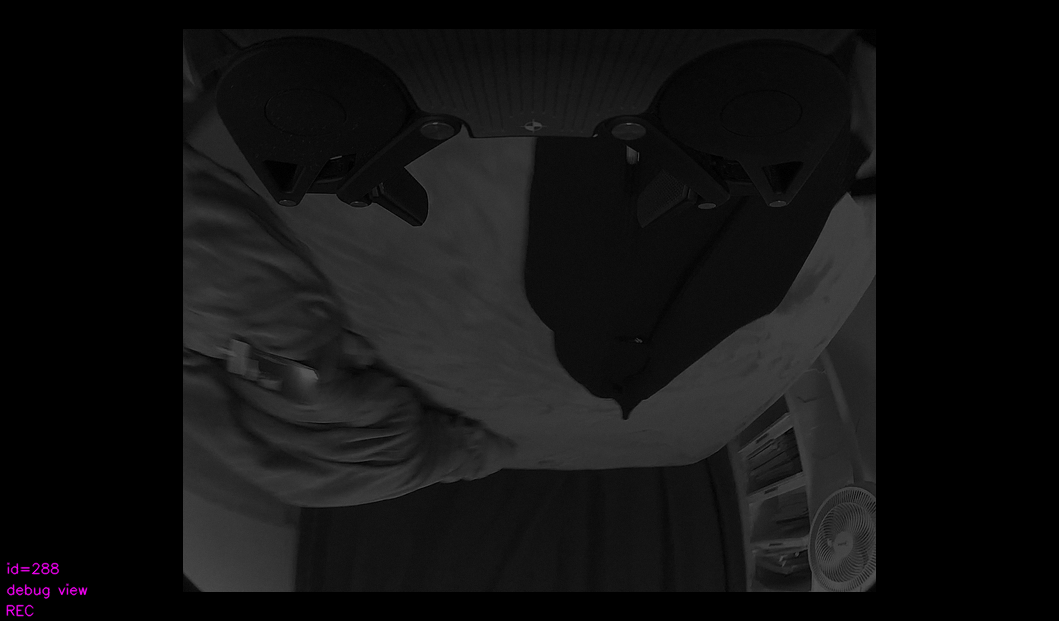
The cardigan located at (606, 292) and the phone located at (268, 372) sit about 51.3 cm from each other.
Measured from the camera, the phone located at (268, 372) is 37.2 cm away.
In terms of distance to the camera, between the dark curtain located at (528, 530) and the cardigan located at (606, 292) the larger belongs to the dark curtain.
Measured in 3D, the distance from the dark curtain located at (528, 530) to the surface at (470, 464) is 57.5 cm.
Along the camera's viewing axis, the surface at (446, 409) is 80.1 cm out.
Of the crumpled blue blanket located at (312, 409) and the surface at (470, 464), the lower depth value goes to the crumpled blue blanket located at (312, 409).
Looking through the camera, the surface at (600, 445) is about 100.0 cm away.
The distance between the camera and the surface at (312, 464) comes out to 47.2 cm.
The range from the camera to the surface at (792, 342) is 50.4 cm.
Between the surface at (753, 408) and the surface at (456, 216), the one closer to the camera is the surface at (456, 216).
